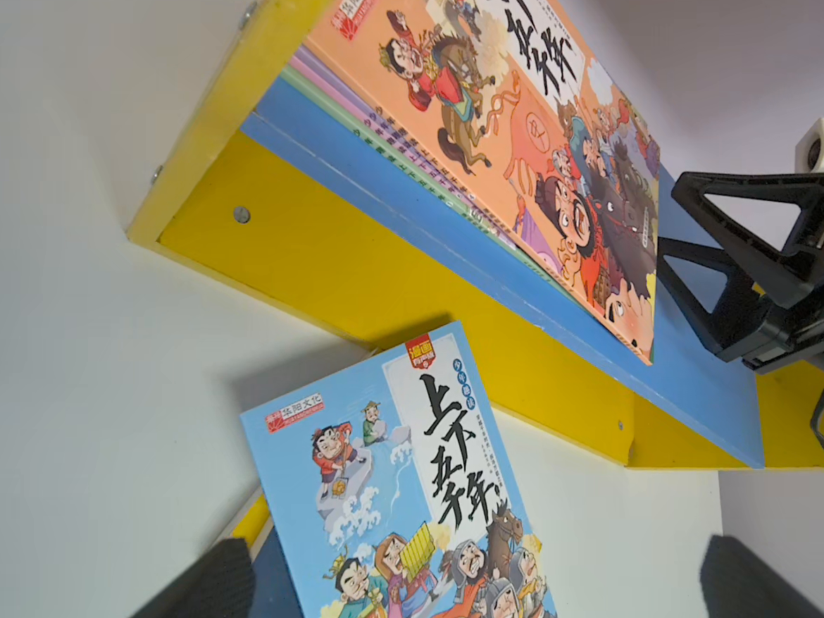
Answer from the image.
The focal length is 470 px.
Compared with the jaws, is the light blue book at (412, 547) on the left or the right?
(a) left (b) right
(a)
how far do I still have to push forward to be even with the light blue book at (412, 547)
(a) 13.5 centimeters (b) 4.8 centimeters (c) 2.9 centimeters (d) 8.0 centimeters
(a)
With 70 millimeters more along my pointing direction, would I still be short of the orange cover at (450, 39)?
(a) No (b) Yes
(b)
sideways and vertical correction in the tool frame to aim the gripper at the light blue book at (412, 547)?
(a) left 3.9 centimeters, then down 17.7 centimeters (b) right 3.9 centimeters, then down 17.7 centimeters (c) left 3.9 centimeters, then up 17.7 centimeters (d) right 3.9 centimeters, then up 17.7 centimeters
(a)
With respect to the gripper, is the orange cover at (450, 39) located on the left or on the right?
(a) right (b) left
(b)
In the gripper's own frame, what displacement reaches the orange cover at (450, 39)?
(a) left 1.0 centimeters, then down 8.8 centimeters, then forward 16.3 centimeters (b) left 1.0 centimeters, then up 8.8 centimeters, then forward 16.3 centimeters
(b)
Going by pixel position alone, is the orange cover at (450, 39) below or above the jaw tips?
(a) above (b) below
(a)
